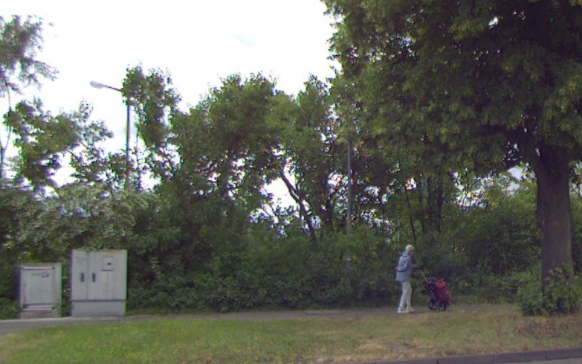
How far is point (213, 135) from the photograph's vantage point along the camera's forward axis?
18901mm

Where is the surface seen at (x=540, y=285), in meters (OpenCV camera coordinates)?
(5.03, 2.00, 14.19)

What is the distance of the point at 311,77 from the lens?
64.6 feet

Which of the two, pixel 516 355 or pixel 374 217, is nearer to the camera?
pixel 516 355

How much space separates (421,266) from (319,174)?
209 inches

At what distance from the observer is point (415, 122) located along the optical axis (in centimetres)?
1425

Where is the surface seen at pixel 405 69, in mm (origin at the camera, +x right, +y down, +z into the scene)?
(2000, -1884, 12729)

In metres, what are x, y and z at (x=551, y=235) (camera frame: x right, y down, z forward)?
(5.33, 1.04, 14.41)

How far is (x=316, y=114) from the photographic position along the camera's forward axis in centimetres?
2047

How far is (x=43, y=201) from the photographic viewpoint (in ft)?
57.8

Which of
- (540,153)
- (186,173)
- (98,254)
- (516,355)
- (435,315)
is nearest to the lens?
(516,355)

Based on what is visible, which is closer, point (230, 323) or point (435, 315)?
point (230, 323)

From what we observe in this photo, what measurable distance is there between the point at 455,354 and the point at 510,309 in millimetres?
3960

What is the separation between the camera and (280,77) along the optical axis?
2421 centimetres

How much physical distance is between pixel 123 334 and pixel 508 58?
752cm

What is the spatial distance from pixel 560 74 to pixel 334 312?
20.8ft

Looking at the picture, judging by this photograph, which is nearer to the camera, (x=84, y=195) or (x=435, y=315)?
(x=435, y=315)

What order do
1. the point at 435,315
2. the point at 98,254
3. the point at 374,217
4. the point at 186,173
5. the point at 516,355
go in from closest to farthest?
the point at 516,355
the point at 435,315
the point at 98,254
the point at 186,173
the point at 374,217

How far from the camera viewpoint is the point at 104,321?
11452 mm

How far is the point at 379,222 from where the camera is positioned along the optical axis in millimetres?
21987

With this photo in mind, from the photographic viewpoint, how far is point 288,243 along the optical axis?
18582 mm

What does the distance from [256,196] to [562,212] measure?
9.37m

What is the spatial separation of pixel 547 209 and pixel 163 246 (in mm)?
9089
